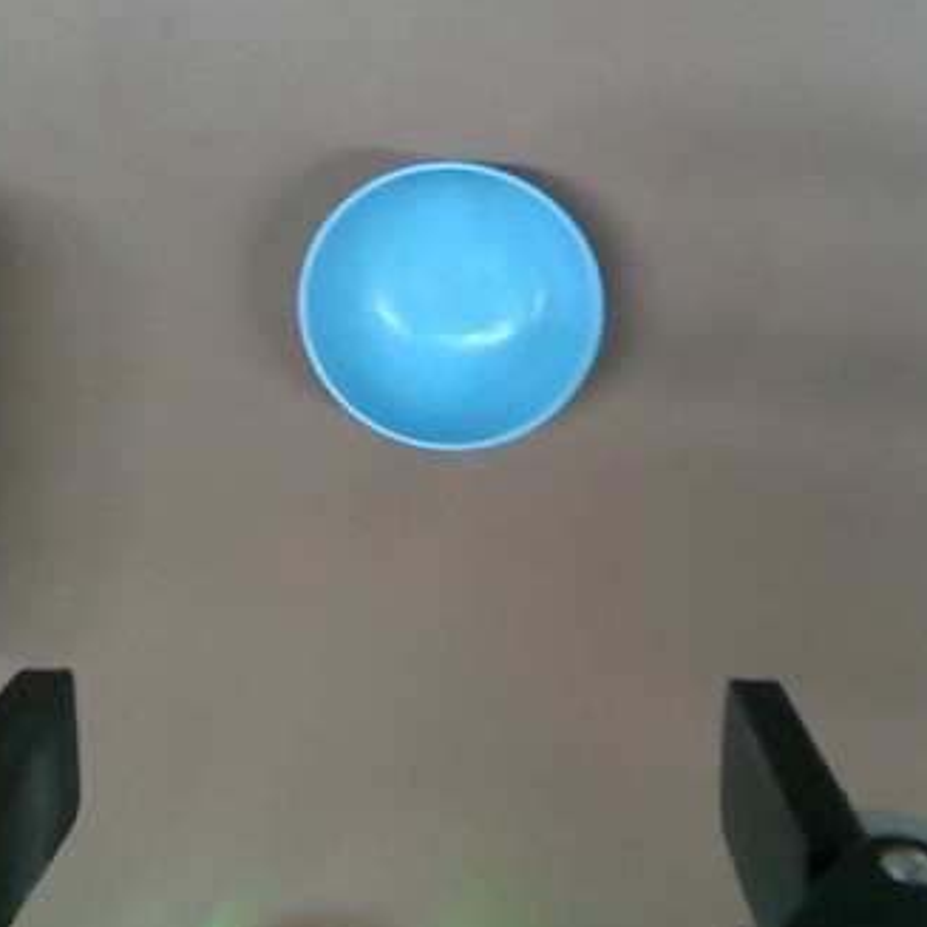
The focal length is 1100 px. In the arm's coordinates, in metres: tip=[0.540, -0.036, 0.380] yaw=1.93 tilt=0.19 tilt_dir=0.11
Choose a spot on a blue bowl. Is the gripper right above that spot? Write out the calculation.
Blue bowl: at (452, 304)
Spot straight below the gripper: (484, 242)
Gap right in the image ≈ -0.016 m
Gap up in the image ≈ -0.031 m
Image right, in the arm's axes = (cos(yaw), sin(yaw)) = (cos(1.93), sin(1.93)) = (-0.352, 0.936)
Image up, in the arm's axes = (-sin(yaw), cos(yaw)) = (-0.936, -0.352)
Move = gap right × image right + gap up × image up = -0.016 × (-0.352, 0.936) + (-0.031) × (-0.936, -0.352) = (0.035, -0.004) m
Goal = tip + move = (0.540, -0.036) + (0.035, -0.004) = (0.575, -0.040) m
Distance to move = √(0.035² + (-0.004)²) = 0.035 m
Lined up (within 0.02 m)? 0.035 ≥ 0.02, so no
